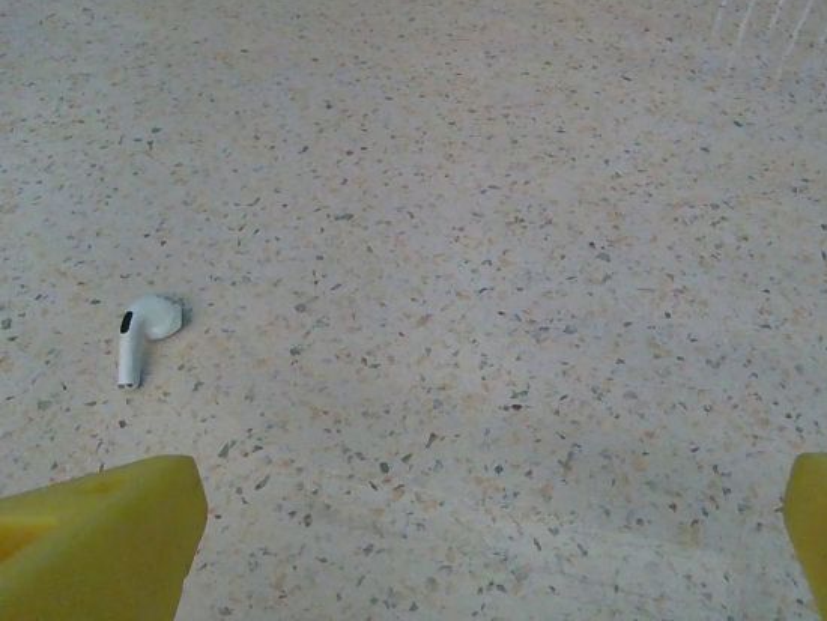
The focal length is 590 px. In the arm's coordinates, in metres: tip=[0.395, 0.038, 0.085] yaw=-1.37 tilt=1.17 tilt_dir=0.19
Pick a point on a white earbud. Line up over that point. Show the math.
White earbud: at (155, 319)
Where the gripper would land: (485, 591)
Error right in the picture ≈ -0.107 m
Error up in the picture ≈ 0.078 m
Picture right, in the arm's axes = (cos(yaw), sin(yaw)) = (cos(-1.37), sin(-1.37)) = (0.199, -0.980)
Picture up, in the arm's axes = (-sin(yaw), cos(yaw)) = (0.980, 0.199)
Move = error right * picture right + error up * picture up = -0.107 * (0.199, -0.980) + 0.078 * (0.980, 0.199) = (0.055, 0.120) m
Target = tip + move = (0.395, 0.038) + (0.055, 0.120) = (0.450, 0.158) m
Length of the move = sqrt(0.055^2 + 0.120^2) = 0.132 m
Lined up before moving (within 0.02 m)? 0.132 >= 0.02, so no
